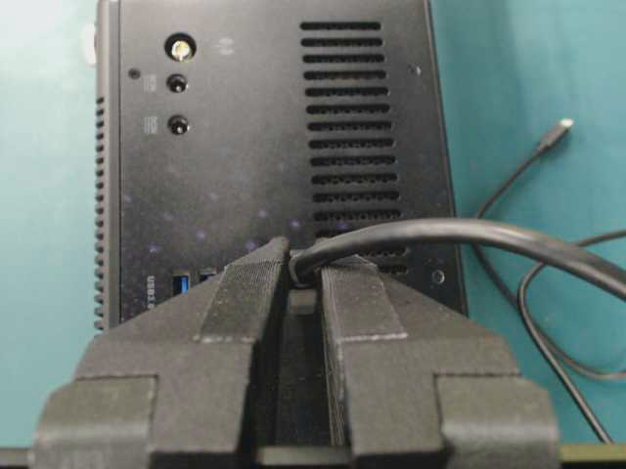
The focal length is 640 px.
<question>Does this frame include the box?</question>
<answer>Yes</answer>
<question>Is the spot at pixel (610, 231) more than 80 centimetres from where the picture was taken?</question>
<answer>No</answer>
<question>Check whether the distance from the camera to the spot at pixel (610, 35) exceeds 20 centimetres.</question>
<answer>Yes</answer>
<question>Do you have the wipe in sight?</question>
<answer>No</answer>
